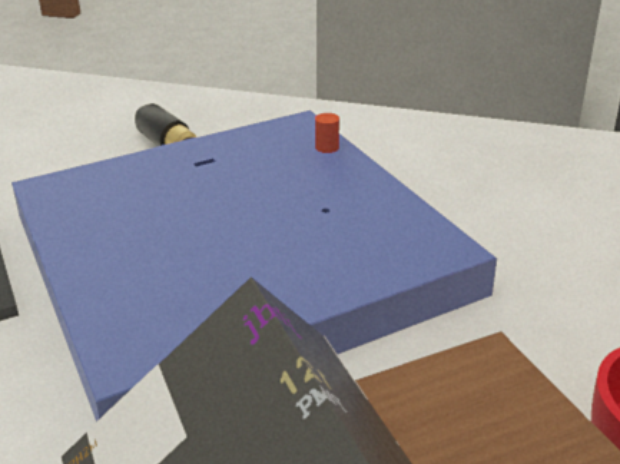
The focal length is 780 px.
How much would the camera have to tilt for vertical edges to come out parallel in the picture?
35°

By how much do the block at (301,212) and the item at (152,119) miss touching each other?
1.0 centimetres

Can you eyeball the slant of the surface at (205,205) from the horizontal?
0°

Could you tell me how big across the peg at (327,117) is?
1.3 centimetres

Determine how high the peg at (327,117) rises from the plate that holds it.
1.7 centimetres

